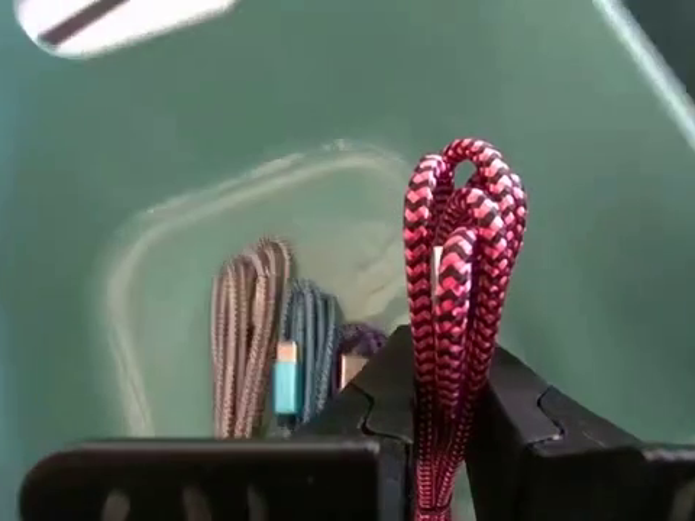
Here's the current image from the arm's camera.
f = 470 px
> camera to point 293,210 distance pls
It's about 8.4 in away.
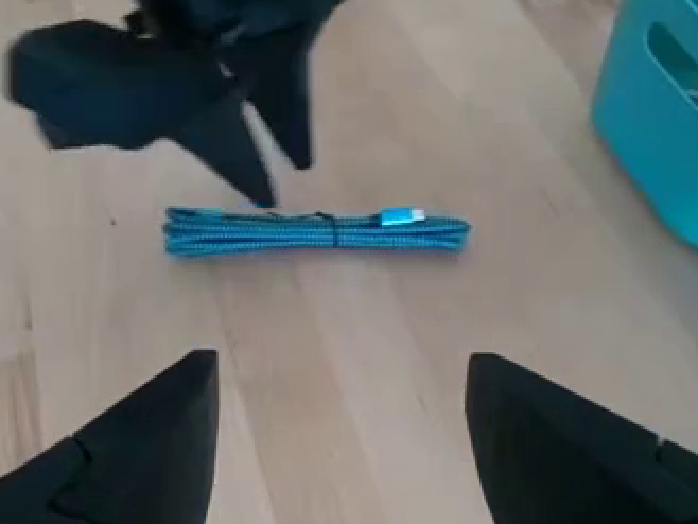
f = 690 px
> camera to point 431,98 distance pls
It's about 18.2 in away.
